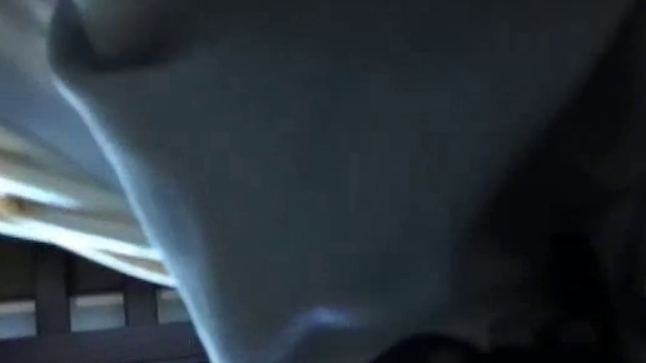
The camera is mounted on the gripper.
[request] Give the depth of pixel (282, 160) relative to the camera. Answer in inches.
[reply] It's 5.9 inches away.
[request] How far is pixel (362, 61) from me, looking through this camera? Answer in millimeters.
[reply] That's 145 millimeters.
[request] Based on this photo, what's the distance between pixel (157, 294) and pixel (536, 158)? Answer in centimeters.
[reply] approx 119.0 centimeters
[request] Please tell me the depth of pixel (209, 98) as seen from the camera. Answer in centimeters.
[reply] The camera is 14.6 centimeters from pixel (209, 98).
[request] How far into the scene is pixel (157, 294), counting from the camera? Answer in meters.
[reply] Around 1.299 meters.
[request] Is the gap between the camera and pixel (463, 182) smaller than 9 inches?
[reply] Yes
